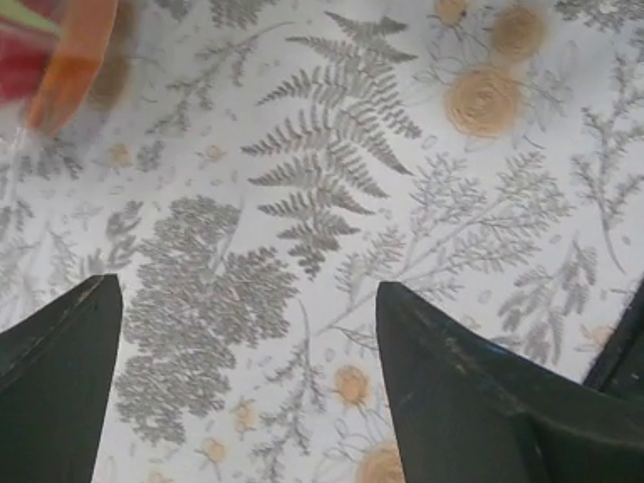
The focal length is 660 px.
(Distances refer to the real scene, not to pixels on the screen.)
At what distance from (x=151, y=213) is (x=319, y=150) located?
0.11 m

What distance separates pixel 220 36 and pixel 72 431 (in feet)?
1.10

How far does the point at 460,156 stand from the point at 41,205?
27.1cm

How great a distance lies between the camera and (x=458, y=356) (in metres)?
0.10

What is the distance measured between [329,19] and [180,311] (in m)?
0.20

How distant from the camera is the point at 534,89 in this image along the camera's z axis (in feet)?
1.20

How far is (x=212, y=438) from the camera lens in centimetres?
39.5

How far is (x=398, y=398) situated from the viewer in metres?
0.13

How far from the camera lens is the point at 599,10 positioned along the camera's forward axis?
0.36 metres

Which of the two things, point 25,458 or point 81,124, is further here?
point 81,124

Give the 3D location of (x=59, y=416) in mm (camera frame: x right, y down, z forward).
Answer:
(-42, 28, 103)

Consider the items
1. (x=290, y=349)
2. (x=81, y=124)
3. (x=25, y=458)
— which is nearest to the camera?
(x=25, y=458)

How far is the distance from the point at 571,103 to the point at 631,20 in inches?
2.04

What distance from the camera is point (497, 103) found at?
370 millimetres

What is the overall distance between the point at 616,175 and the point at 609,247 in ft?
0.12

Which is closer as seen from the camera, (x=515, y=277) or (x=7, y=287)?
(x=515, y=277)

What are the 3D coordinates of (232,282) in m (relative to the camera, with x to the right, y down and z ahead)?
(-0.055, 0.025, 0.396)

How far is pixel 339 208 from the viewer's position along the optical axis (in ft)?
1.26

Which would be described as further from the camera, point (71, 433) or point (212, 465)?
point (212, 465)

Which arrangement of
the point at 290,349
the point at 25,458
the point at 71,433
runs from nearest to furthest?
the point at 25,458, the point at 71,433, the point at 290,349

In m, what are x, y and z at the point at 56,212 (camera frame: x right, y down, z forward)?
(-0.177, -0.019, 0.423)

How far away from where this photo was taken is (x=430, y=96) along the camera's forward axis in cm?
37.7

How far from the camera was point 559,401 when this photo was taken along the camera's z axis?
0.272ft
